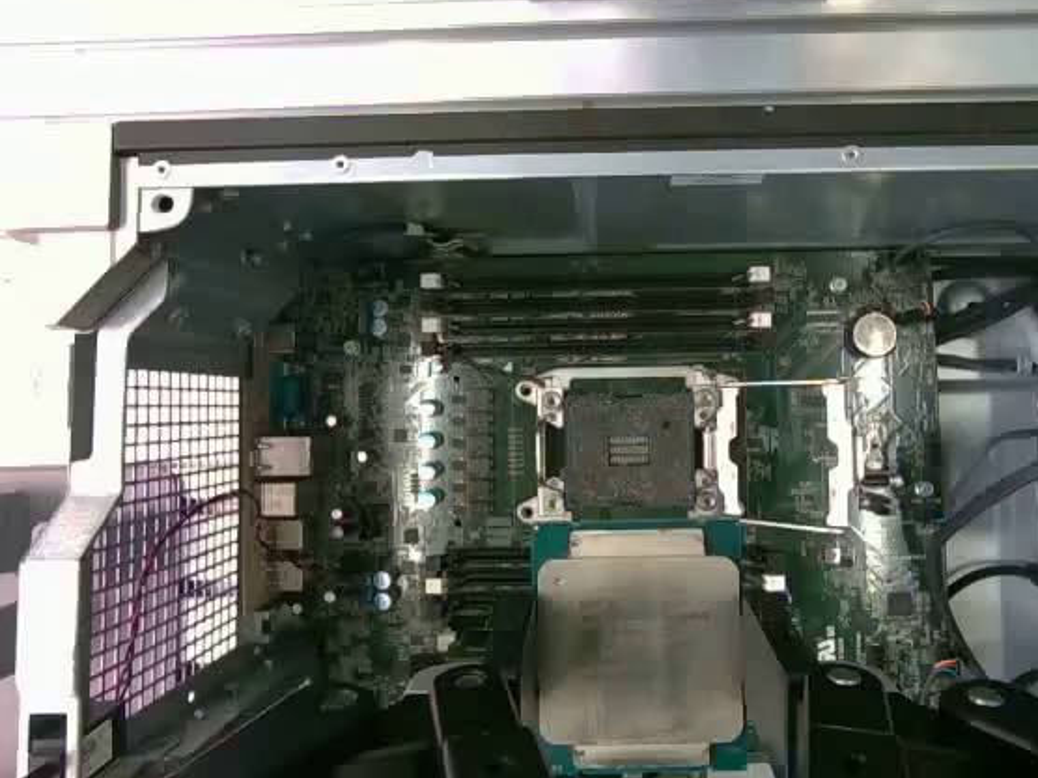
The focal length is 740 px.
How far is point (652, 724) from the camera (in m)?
0.15
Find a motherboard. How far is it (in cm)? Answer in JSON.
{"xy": [478, 402], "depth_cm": 34.3}
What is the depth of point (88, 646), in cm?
21.0
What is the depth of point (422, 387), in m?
0.34
